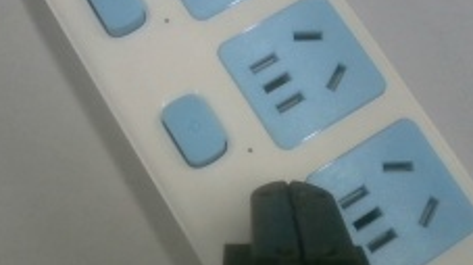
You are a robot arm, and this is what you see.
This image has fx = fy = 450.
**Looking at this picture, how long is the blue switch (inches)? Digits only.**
0.7

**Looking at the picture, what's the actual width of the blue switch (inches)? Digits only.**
0.5

